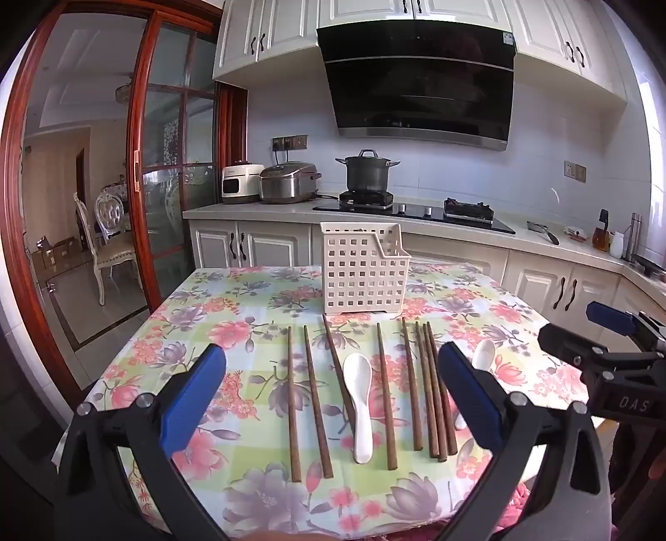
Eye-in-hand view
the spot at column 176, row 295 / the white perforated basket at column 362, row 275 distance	40.8 cm
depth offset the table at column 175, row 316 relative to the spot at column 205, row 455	23.4 cm
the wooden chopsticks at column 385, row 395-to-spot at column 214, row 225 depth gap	91.0 cm
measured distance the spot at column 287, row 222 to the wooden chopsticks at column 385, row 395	86.2 cm
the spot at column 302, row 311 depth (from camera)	45.9 cm
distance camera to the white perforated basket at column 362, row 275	42.2 cm
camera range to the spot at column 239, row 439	21.0 cm
